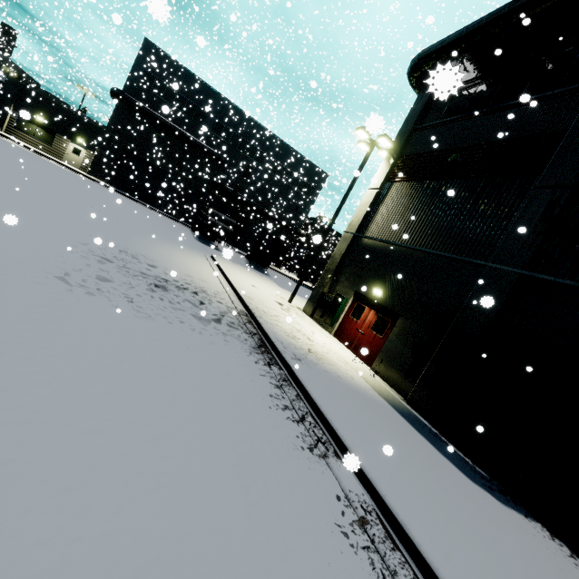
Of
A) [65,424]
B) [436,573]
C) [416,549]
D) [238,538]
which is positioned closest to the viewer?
[238,538]

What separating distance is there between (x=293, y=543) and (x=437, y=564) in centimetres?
174

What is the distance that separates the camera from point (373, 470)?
4445mm

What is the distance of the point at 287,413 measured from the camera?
213 inches

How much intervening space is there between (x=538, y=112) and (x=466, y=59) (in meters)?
6.12

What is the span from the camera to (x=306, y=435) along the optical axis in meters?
5.04

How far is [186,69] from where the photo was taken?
31425 mm

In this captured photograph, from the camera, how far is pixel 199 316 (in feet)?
26.2

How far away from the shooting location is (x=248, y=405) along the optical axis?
502cm

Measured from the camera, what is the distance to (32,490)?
91.1 inches

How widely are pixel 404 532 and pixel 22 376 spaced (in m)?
4.95

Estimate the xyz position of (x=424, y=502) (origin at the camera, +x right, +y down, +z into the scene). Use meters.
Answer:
(2.05, 3.24, 4.41)

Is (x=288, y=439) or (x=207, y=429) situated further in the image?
(x=288, y=439)

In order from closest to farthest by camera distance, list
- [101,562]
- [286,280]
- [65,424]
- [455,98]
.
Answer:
[101,562], [65,424], [455,98], [286,280]

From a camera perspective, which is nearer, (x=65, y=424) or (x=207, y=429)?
(x=65, y=424)

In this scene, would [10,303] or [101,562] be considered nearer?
[101,562]

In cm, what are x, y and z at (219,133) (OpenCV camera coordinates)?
(-835, -1844, 3453)

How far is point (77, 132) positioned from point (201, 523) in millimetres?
38562

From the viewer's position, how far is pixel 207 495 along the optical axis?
119 inches

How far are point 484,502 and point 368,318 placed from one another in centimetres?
733

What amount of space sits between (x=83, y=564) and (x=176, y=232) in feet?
78.3

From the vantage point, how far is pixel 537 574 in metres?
4.13

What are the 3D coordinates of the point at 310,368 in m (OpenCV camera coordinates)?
(0.57, 2.09, 7.70)
